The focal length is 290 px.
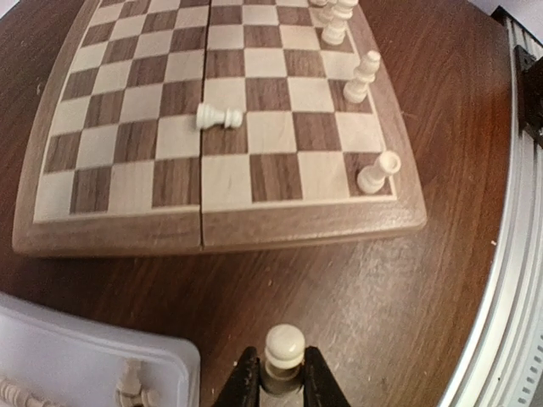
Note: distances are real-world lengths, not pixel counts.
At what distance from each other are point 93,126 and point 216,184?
10.2 cm

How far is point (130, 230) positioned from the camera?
0.491 ft

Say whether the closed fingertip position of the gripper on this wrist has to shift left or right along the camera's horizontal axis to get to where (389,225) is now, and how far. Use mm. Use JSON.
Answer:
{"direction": "right", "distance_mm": 67}

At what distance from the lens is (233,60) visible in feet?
0.613

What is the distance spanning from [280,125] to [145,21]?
0.163 metres

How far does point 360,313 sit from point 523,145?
0.274m

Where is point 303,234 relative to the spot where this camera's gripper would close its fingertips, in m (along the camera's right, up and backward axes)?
(0.012, 0.040, -0.067)

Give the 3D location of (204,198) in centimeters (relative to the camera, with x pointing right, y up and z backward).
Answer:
(-4.2, 0.8, -15.9)

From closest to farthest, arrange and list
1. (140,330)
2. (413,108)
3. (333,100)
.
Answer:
(140,330), (333,100), (413,108)

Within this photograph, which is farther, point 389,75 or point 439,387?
point 389,75

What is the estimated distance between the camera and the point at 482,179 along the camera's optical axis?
0.217m

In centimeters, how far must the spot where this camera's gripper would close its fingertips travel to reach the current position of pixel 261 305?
8.0

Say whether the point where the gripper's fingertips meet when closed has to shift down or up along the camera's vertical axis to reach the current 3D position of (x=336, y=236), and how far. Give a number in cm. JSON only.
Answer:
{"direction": "up", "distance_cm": 3.8}

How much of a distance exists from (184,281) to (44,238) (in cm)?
10.0

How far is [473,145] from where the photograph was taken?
0.225 metres

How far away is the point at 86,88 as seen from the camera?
171mm

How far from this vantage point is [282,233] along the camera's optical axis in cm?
15.9

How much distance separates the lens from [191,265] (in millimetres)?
173

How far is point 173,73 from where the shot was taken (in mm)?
180

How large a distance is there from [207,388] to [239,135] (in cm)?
16.2

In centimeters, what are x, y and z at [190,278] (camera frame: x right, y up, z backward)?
(-5.6, -4.2, -17.1)

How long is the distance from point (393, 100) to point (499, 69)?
0.801ft

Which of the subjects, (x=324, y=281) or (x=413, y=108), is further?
(x=413, y=108)

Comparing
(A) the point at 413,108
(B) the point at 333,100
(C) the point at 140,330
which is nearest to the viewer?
(C) the point at 140,330

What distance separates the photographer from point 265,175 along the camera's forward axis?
0.546ft

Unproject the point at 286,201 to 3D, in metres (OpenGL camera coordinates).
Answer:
(0.004, 0.006, -0.164)

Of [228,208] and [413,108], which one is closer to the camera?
[228,208]
